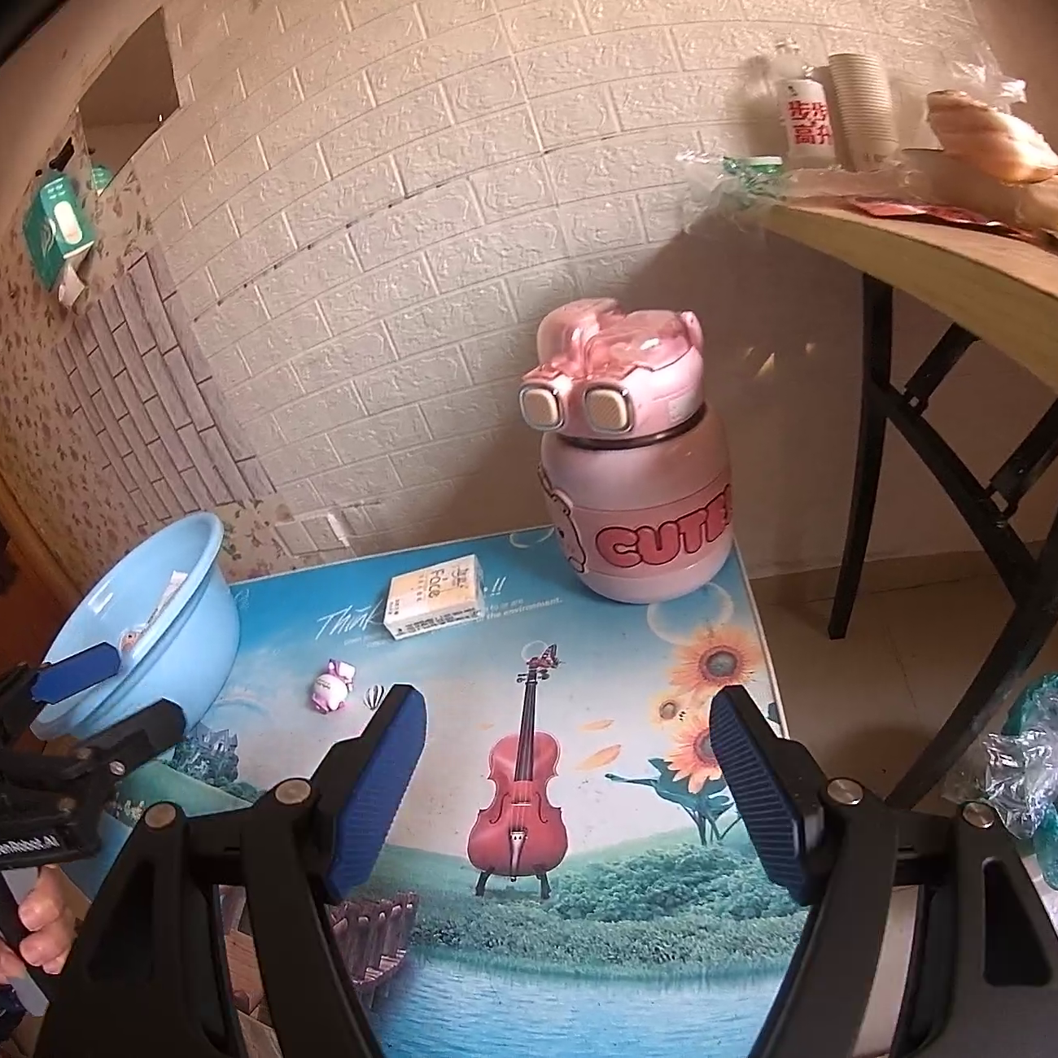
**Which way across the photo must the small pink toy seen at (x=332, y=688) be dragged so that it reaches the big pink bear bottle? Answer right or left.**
Right

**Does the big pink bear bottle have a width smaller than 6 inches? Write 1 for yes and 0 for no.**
1

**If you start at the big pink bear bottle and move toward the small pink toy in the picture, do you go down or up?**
Down

